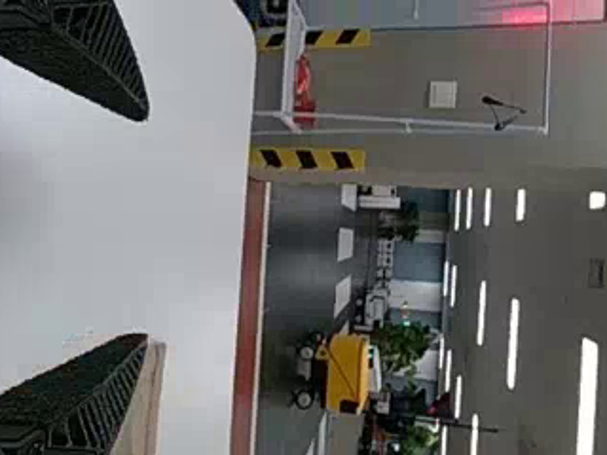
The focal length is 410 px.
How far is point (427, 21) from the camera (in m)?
2.023
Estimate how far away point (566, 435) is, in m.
4.039
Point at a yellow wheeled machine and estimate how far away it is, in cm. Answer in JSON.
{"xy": [336, 355], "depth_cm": 433.2}
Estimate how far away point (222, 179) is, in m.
0.472
